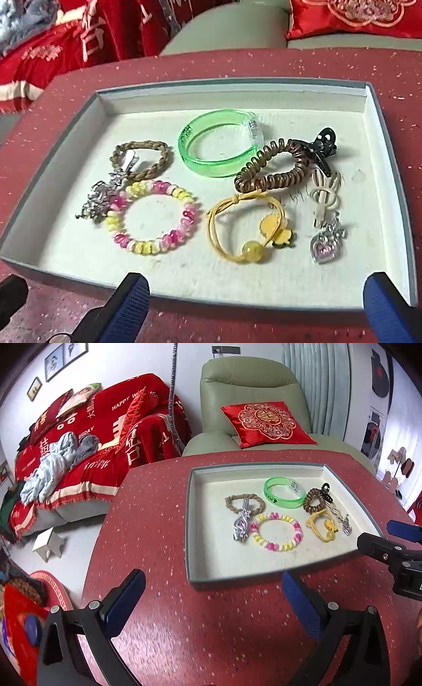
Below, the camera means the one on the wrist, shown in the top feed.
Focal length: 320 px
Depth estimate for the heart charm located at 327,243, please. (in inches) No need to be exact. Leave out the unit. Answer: 7
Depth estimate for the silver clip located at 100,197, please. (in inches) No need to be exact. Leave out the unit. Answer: 10
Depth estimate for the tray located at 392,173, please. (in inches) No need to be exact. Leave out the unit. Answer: 7
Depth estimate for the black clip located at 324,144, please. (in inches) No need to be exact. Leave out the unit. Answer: 9
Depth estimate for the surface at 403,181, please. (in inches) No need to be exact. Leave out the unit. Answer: 9
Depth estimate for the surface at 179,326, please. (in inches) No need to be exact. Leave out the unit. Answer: 7
